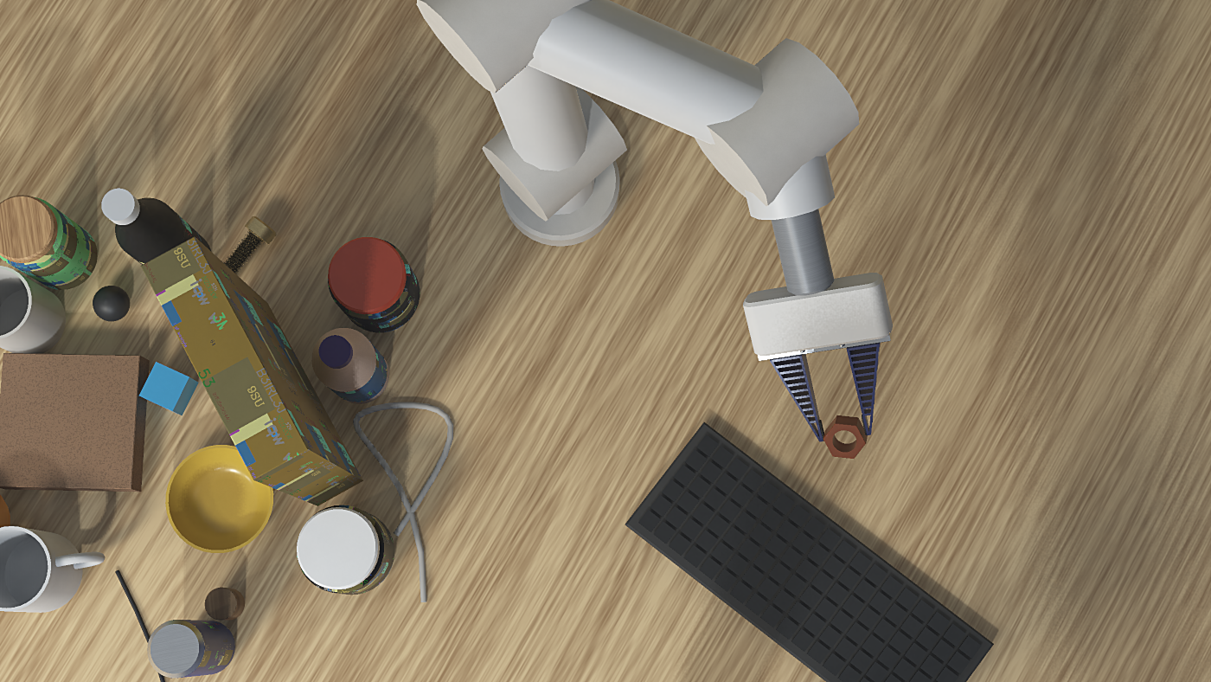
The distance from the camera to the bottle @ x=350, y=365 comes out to 1.6 metres.
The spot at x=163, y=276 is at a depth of 1.5 metres.
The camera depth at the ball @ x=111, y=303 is 1.7 metres.
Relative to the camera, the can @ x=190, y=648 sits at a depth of 1.6 metres.
